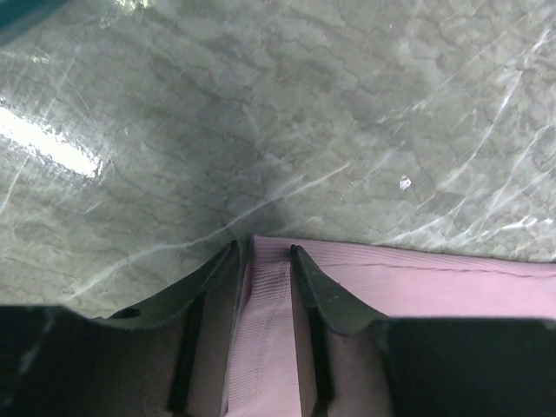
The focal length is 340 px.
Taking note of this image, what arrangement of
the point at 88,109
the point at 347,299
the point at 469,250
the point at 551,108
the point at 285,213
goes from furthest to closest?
the point at 469,250
the point at 551,108
the point at 285,213
the point at 88,109
the point at 347,299

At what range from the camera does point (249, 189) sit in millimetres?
143

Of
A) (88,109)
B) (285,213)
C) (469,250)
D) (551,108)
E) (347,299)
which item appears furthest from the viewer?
(469,250)

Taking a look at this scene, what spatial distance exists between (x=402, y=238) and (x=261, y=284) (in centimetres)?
7.9

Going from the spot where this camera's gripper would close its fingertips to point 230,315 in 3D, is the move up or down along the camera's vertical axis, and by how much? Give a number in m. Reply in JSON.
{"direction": "down", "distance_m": 0.020}

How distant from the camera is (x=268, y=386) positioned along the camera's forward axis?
196mm

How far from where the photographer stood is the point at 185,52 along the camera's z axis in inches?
4.52

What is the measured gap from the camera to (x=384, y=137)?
152 mm

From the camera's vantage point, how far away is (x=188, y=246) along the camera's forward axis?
0.476ft

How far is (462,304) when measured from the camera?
219 millimetres

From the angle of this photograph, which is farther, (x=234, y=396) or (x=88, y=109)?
(x=234, y=396)

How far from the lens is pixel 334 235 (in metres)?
0.166

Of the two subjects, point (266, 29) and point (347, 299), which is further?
point (266, 29)

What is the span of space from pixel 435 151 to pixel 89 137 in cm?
14.9

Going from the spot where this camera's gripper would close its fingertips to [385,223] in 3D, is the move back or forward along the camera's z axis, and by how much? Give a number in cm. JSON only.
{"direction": "forward", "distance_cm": 2.3}

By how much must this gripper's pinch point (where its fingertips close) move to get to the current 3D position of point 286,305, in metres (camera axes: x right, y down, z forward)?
(0.011, 0.031, 0.024)

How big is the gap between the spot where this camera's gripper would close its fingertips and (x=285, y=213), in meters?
0.019

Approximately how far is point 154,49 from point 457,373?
0.396ft

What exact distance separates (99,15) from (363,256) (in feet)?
0.489

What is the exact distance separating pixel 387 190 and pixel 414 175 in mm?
16

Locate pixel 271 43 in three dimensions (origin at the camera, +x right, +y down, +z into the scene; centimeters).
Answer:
(-0.2, -6.0, 12.2)

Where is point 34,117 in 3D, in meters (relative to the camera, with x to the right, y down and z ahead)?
(-0.079, -0.030, 0.110)

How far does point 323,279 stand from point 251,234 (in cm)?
5.7

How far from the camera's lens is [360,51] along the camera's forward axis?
0.435 ft

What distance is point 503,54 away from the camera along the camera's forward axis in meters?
0.152

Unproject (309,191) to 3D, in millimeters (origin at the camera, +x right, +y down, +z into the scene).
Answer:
(15, -9, 152)

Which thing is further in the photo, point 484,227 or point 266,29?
point 484,227
